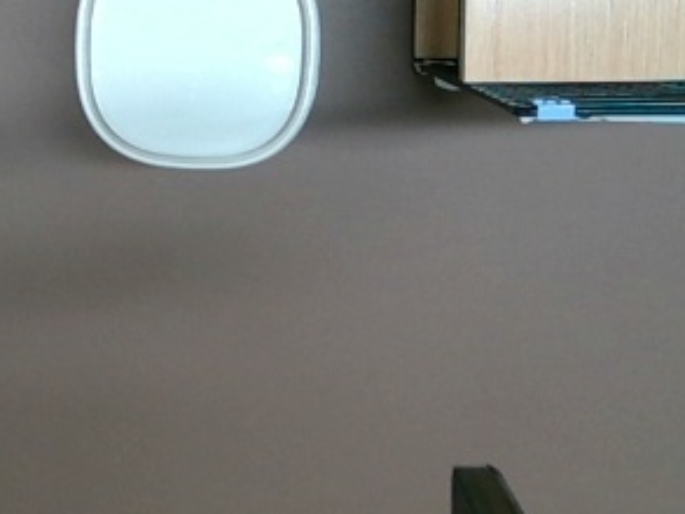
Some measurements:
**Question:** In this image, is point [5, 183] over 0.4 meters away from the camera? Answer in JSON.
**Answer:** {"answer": true}

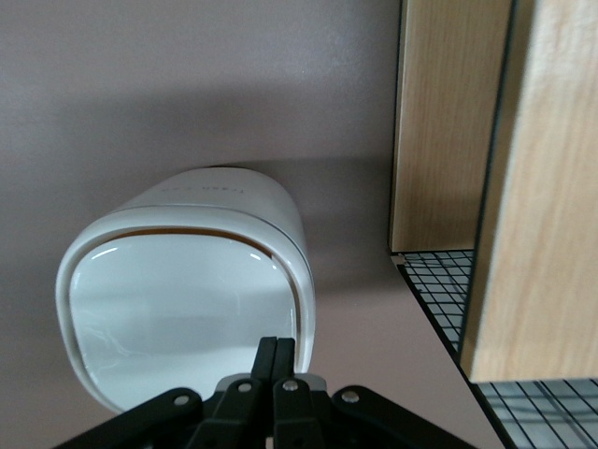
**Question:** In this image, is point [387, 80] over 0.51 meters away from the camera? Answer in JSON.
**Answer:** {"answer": false}

